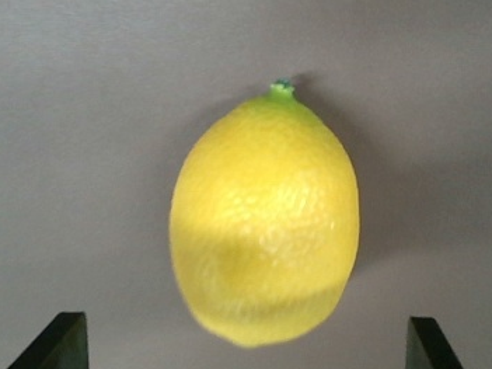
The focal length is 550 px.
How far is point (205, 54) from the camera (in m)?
0.213
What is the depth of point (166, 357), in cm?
24.9
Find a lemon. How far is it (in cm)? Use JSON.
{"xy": [264, 222], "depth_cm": 16.4}
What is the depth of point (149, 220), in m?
0.232
